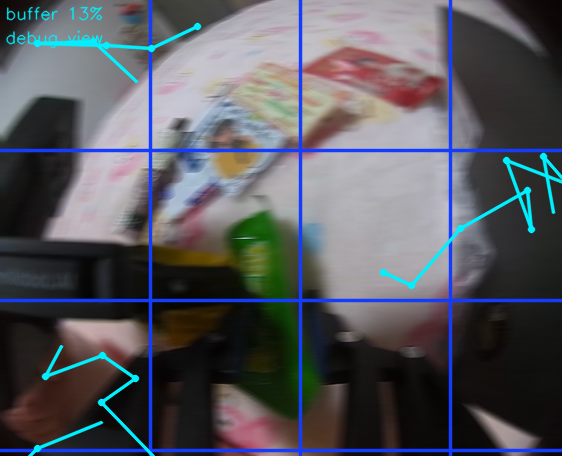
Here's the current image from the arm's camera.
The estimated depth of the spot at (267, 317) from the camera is ten centimetres.
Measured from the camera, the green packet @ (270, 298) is eleven centimetres away.
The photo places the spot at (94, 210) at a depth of twenty-five centimetres.
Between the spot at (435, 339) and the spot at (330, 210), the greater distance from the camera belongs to the spot at (330, 210).
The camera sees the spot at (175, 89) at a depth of thirty-one centimetres.
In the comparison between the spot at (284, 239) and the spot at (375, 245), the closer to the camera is the spot at (375, 245).
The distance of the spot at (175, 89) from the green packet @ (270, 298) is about forty-three centimetres.
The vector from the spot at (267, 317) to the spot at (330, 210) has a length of seven centimetres.
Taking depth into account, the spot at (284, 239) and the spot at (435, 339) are ten centimetres apart.
